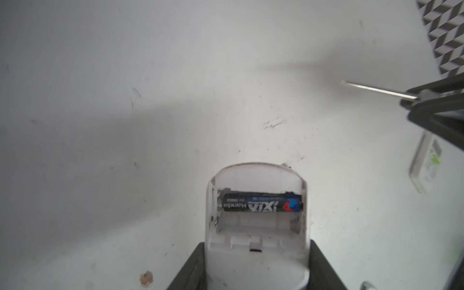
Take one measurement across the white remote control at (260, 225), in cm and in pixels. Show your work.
Actual span ≈ 5.0 cm
Edge pixels: (205, 225), (307, 225)
Span in the image = 307 − 205 = 102 px
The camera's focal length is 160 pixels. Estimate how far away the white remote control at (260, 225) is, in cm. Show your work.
Distance from the camera = focal length × actual span / span in the image = 160 × 5.0 / 102 = 7.8 cm
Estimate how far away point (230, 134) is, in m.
0.195
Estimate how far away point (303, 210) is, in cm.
8.0
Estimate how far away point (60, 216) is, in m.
0.129
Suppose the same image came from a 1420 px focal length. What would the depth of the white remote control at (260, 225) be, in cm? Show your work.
Distance from the camera = focal length × actual span / span in the image = 1420 × 5.0 / 102 = 69.6 cm
